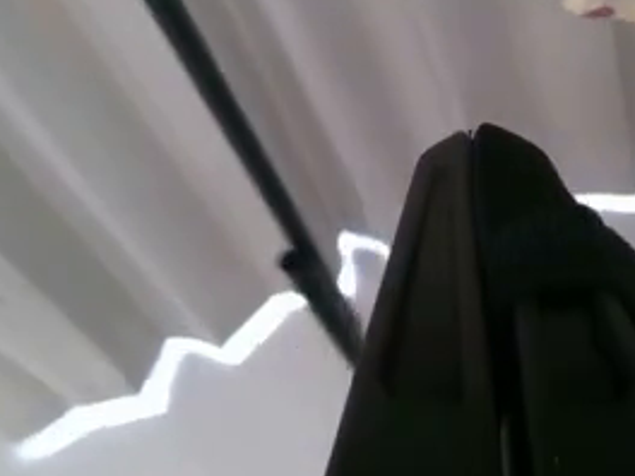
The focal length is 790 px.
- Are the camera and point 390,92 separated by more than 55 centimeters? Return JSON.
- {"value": true}
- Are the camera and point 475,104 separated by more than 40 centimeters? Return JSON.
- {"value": true}
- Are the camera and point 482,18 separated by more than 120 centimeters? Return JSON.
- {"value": false}
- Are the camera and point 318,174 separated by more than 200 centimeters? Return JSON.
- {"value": false}
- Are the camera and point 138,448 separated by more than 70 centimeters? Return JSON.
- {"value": true}
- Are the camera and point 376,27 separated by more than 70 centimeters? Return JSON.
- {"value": true}
